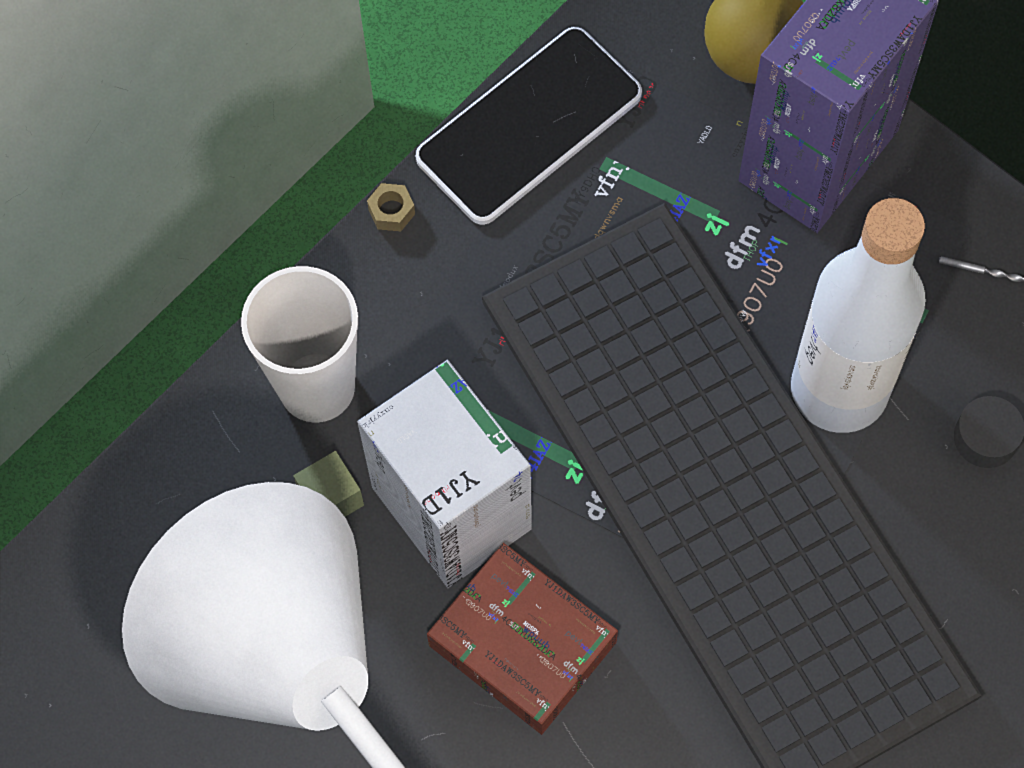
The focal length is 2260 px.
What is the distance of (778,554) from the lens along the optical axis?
52.03 inches

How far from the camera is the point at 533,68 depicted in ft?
4.76

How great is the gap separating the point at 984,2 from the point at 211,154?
2.282 ft

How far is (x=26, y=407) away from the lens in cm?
208.9

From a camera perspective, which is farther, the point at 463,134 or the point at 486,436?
the point at 463,134

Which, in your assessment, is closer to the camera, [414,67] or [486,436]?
[486,436]

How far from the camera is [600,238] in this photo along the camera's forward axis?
1.40m

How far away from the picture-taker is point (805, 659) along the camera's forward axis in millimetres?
1301

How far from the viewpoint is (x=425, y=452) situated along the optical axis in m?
1.24

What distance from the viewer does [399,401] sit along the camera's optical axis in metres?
1.25

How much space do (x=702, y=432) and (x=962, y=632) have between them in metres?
0.19

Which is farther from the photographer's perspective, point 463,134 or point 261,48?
point 261,48

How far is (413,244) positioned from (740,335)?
0.21 metres

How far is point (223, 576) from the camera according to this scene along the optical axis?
1.06m

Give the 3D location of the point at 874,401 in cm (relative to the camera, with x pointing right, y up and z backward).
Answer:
(21.2, -1.0, -132.5)

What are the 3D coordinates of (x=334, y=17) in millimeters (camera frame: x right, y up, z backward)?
(-161, 333, -2053)

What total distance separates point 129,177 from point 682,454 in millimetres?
771

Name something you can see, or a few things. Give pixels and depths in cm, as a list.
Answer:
- cube (332, 483): 132.9 cm
- nut (391, 195): 142.0 cm
